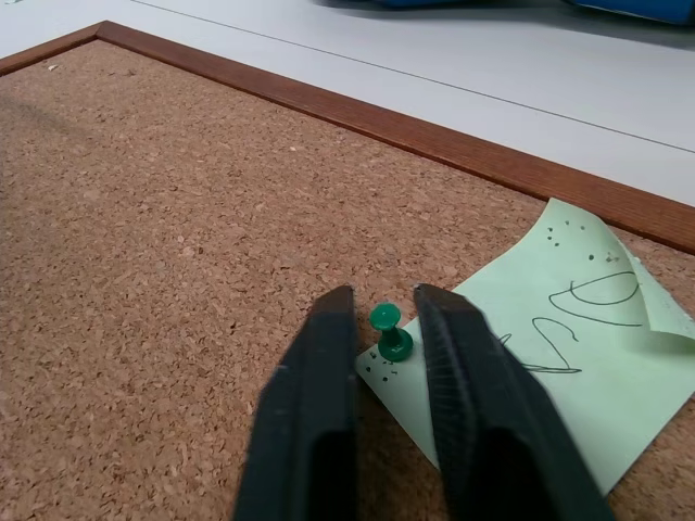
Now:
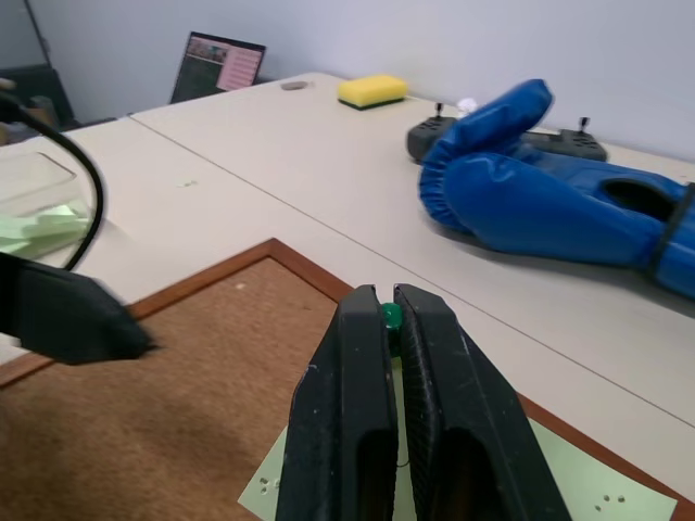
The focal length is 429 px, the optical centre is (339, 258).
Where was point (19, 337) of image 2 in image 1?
out of view
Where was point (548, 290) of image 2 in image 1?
[445, 33]
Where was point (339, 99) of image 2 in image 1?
out of view
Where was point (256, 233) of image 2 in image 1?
hidden
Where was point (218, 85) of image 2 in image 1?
out of view
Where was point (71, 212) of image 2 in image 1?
out of view
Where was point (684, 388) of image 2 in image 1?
[591, 95]
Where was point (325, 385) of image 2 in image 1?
on the gripper
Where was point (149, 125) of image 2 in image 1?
out of view
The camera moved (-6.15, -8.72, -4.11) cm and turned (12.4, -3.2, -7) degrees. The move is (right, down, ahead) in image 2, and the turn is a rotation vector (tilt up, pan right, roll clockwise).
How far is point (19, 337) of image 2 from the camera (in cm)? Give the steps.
Same point in image 1: out of view, so can't triangulate
Depth ≈ 14.0 cm
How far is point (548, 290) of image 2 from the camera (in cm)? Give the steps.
Same point in image 1: (445, 33)
Lens distortion: small
Corrected for the turn = (445, 33) rotated by (-12.4, 3.2, 7) degrees = (481, 153)
Disparity in y = 153 - 290 = -137 px
Pixels from centre = 153 - 258 = -105 px
Depth = (focal length · move down - pixels from centre · move ahead) / disparity = (429 · (-8.72) - (-105) · (-4.11)) / (-137) = (-3740.88 - 431.55) / (-137) = -4172.43 / (-137) = 30.5 cm
